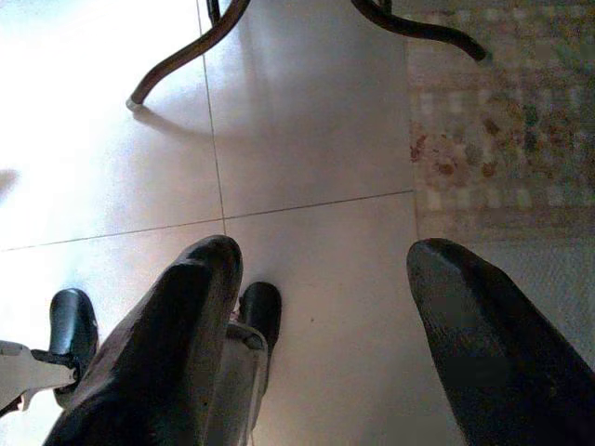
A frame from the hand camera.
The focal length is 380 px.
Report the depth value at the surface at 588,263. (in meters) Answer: 0.648
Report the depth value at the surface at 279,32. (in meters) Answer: 0.658
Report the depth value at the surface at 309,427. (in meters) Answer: 0.625
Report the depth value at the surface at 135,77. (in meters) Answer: 0.656
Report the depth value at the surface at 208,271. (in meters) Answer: 0.077
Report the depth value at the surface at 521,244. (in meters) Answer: 0.650
